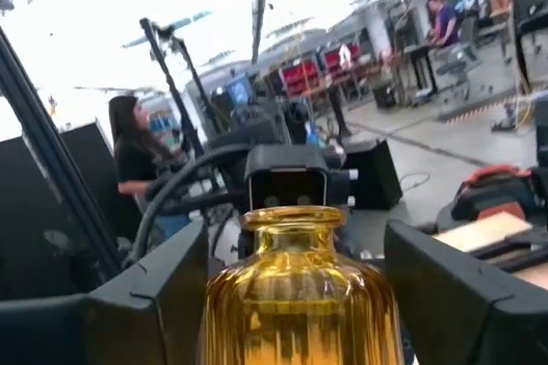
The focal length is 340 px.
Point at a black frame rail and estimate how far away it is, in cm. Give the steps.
Position in the image: (50, 154)
Edges: (26, 141), (54, 126)
Apparent size = √((54 - 26)² + (141 - 126)²) = 32 px
Real size ≈ 4.8 cm
Depth = focal length · real size / apparent size = 340 · 4.8 / 32 = 51.0 cm
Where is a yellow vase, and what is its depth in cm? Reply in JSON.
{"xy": [302, 311], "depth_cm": 8.1}
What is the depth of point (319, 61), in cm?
488.9
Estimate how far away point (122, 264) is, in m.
0.564
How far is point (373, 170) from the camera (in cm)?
269.1
